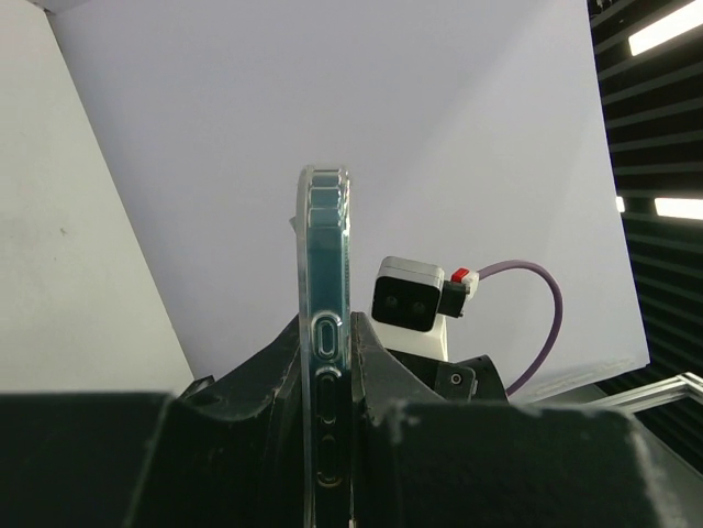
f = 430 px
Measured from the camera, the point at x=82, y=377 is 22in away.
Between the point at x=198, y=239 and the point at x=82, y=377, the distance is 14in.
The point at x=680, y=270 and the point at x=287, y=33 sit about 114in from each other.
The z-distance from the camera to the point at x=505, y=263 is 34in.
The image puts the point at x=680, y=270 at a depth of 104in.
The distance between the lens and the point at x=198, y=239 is 33in.
